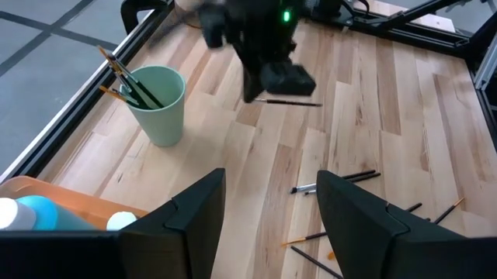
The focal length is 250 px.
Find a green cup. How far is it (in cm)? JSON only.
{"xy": [161, 120], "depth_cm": 33.3}
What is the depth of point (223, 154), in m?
0.404
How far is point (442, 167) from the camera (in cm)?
43.9
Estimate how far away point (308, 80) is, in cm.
26.3
